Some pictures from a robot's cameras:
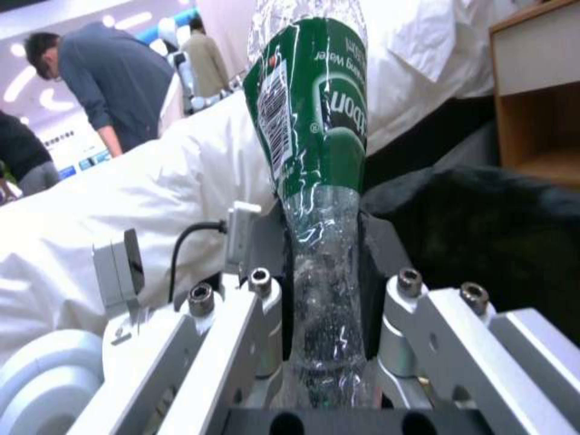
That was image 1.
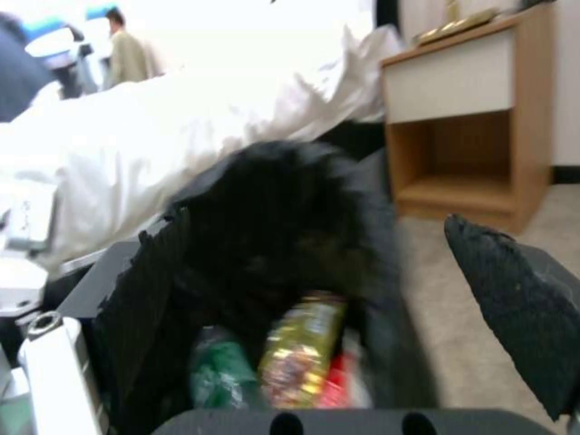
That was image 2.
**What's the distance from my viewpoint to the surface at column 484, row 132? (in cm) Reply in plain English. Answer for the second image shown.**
Maybe 108.5cm.

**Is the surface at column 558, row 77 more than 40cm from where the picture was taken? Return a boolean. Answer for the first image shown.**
true

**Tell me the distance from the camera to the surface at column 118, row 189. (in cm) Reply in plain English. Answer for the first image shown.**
About 56.4cm.

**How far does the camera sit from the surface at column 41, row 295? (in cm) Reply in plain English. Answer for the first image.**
The camera is 51.7cm from the surface at column 41, row 295.

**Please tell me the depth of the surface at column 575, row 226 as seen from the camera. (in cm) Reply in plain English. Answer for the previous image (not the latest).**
It's 19.2cm away.

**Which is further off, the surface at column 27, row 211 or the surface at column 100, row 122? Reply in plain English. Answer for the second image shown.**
The surface at column 100, row 122 sits farther back.

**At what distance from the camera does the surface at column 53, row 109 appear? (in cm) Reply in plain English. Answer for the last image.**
Its depth is about 54.3cm.

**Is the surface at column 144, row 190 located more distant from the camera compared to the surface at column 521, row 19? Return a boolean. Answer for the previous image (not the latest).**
false

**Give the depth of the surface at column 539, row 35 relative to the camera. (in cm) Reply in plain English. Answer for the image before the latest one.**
Its depth is about 79.2cm.

